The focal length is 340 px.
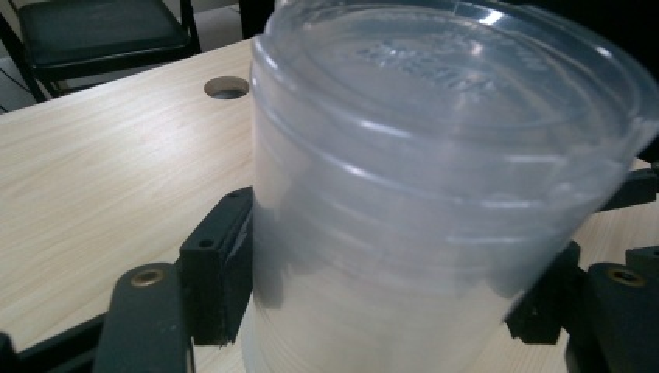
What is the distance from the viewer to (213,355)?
187 millimetres

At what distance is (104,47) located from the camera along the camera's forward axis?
839mm

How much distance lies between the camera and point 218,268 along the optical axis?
0.222ft

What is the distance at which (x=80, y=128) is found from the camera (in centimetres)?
30.2

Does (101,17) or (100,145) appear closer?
(100,145)

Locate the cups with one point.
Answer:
(434, 193)

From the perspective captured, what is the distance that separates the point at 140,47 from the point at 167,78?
2.106 ft

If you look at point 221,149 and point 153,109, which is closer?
point 221,149

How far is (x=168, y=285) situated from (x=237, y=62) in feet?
1.292

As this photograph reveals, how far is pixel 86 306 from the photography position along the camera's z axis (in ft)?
0.647

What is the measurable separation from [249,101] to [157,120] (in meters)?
0.091

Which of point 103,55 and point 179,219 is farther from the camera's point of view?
point 103,55

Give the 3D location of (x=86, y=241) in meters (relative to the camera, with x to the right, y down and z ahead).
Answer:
(-0.164, 0.038, 0.226)

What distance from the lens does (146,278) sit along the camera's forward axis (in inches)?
2.58

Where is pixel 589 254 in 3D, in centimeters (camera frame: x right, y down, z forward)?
(20.4, 5.3, 26.0)

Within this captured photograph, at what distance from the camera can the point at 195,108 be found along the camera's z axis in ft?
1.112

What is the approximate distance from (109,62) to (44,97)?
19.1 centimetres

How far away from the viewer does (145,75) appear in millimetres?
371
